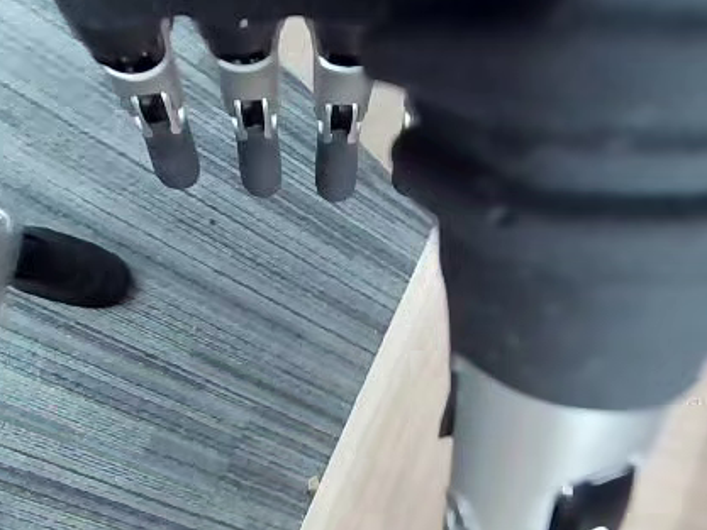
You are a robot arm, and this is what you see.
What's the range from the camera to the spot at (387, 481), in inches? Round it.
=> 24 inches
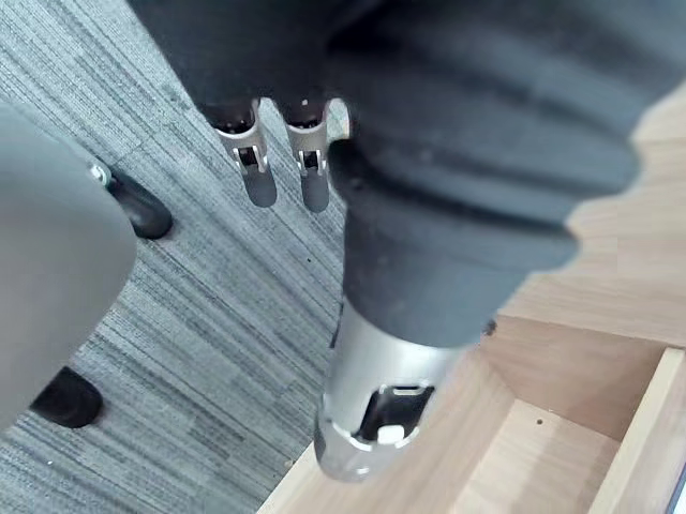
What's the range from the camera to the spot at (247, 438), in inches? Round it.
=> 24 inches
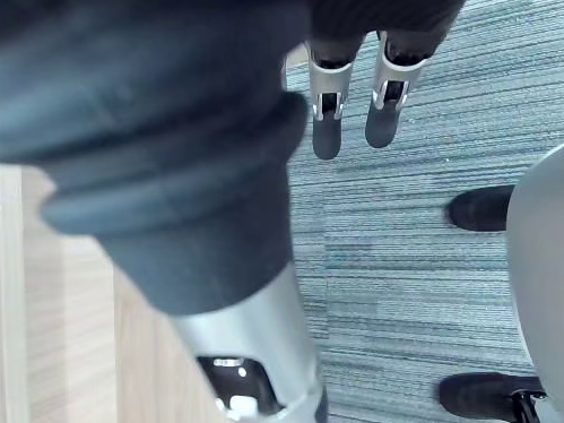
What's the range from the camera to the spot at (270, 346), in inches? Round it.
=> 3 inches
